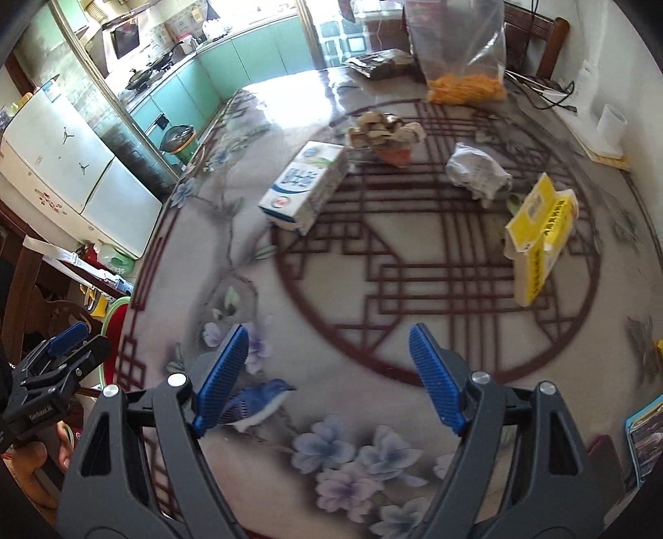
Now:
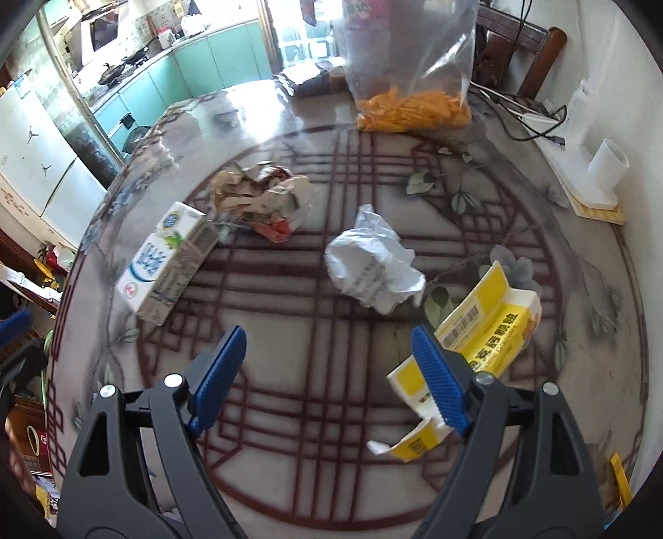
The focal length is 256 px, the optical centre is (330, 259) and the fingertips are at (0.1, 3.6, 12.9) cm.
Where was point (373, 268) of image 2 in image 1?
[483, 165]
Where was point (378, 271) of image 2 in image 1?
[486, 167]
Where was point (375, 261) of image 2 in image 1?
[484, 159]
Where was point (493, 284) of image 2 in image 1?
[545, 185]
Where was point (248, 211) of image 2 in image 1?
[389, 139]
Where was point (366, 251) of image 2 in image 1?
[478, 155]
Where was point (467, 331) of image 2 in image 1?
[538, 210]
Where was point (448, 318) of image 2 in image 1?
[527, 198]
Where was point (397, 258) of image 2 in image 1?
[494, 160]
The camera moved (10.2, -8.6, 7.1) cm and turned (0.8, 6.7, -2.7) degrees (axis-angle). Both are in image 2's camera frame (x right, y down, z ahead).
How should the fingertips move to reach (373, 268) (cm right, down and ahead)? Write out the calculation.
Same point in image 1: (483, 165)
Lens distortion: too large to triangulate
Estimated depth: about 14.9 cm
Right of the camera = (x - centre x) * depth / focal length = (373 - 330) * 14.9 / 256 = 2.5 cm
Down from the camera = (y - centre y) * depth / focal length = (268 - 259) * 14.9 / 256 = 0.5 cm
From the fingertips = (right, down, depth) - fingertips = (2.5, 0.5, 14.9) - (0.1, 3.6, 12.9) = (2.4, -3.1, 2.0) cm
Would closing now pinch that exact spot? no
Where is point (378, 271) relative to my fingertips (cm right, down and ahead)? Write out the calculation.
Same point in image 1: (486, 167)
Lens distortion: too large to triangulate
Estimated depth: about 14.7 cm
Right of the camera = (x - centre x) * depth / focal length = (378 - 330) * 14.7 / 256 = 2.8 cm
Down from the camera = (y - centre y) * depth / focal length = (271 - 259) * 14.7 / 256 = 0.7 cm
From the fingertips = (right, down, depth) - fingertips = (2.8, 0.7, 14.7) - (0.1, 3.6, 12.9) = (2.7, -2.9, 1.8) cm
Would closing now pinch that exact spot? no
